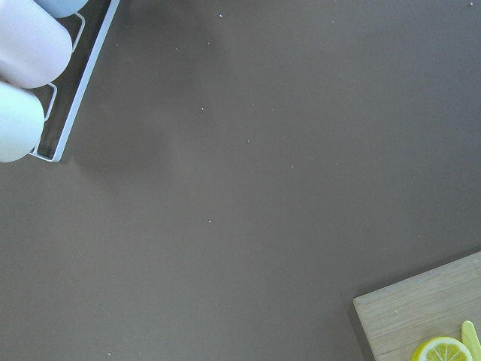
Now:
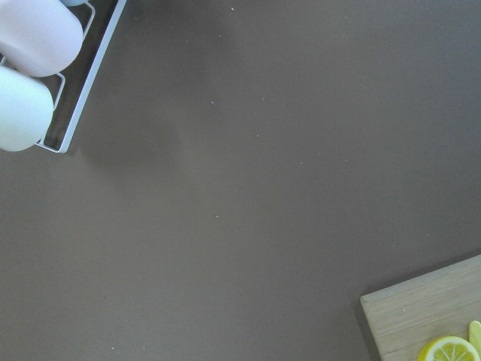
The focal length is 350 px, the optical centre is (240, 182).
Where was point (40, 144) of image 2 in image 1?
[34, 154]
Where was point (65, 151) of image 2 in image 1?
[58, 160]
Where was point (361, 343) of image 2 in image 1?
[355, 345]
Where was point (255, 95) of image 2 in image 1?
[244, 100]
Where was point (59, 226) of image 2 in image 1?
[54, 234]
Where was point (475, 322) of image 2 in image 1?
[467, 322]
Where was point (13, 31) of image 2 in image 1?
[1, 44]
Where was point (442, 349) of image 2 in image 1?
[434, 349]
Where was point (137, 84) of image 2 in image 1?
[128, 92]
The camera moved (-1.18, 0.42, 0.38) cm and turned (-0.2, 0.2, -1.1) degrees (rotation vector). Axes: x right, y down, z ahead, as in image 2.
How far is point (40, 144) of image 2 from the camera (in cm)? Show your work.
Same point in image 1: (34, 154)
Lens distortion: small
With the camera's turn undone = (34, 154) rotated by (0.2, -0.2, 1.1) degrees = (33, 149)
Parallax in x = 33 - 40 = -7 px, too small to triangulate
Depth: about 41.2 cm
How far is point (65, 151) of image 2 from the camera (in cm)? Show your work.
Same point in image 1: (58, 160)
Lens distortion: small
With the camera's turn undone = (58, 160) rotated by (0.2, -0.2, 1.1) degrees = (57, 155)
Parallax in x = 57 - 65 = -8 px, too small to triangulate
Depth: about 42.1 cm
